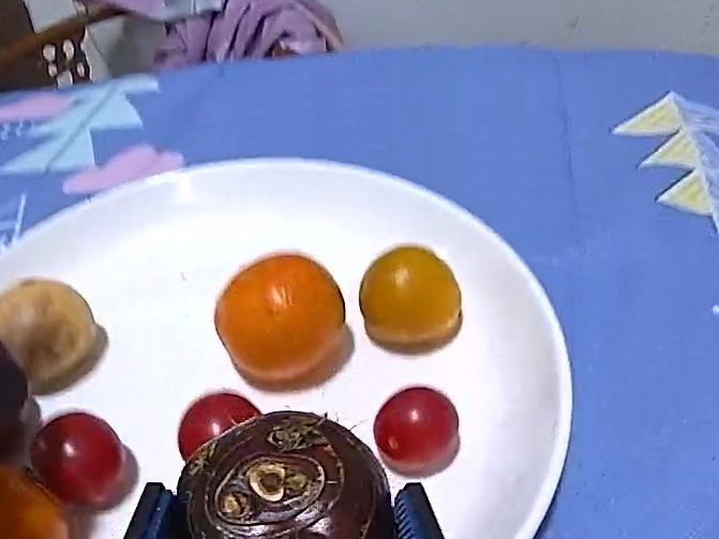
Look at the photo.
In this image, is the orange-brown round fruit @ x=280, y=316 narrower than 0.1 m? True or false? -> true
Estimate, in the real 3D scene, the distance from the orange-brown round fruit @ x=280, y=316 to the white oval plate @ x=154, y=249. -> approximately 0.111 m
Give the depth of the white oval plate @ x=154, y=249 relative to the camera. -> approximately 0.311 m
